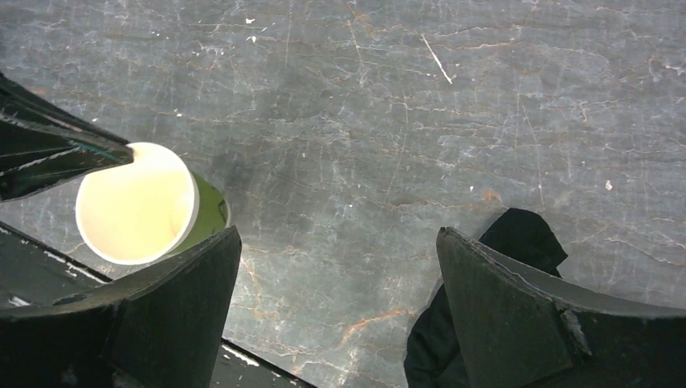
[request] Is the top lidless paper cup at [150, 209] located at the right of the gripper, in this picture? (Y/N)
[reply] N
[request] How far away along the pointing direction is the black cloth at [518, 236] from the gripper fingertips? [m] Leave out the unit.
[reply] 0.099
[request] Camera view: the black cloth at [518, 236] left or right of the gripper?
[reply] right
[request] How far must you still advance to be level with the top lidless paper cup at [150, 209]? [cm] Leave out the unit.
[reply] 9.3
